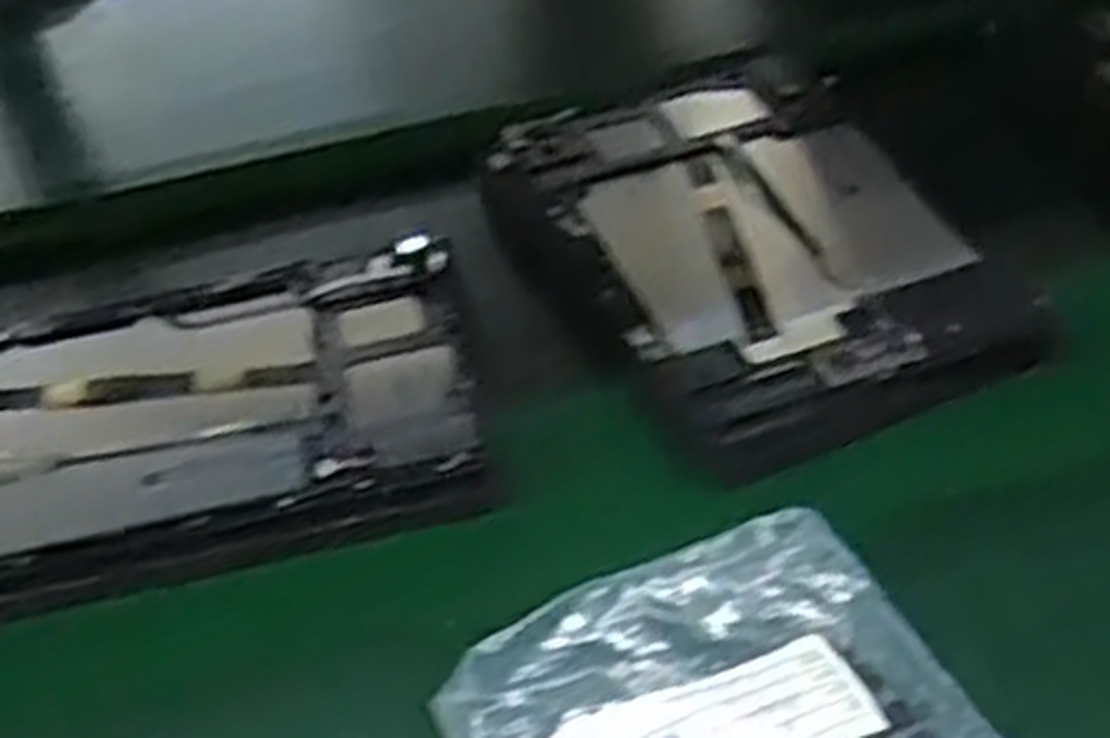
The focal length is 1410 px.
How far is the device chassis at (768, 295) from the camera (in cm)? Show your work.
Edge pixels: (482, 165), (1054, 347)
True size ≈ 25.1 cm
Size in pixels = sqrt((1054 - 482)^2 + (347 - 165)^2) = 600 px
Depth = focal length * true size / size in pixels = 1410 * 25.1 / 600 = 59.0 cm
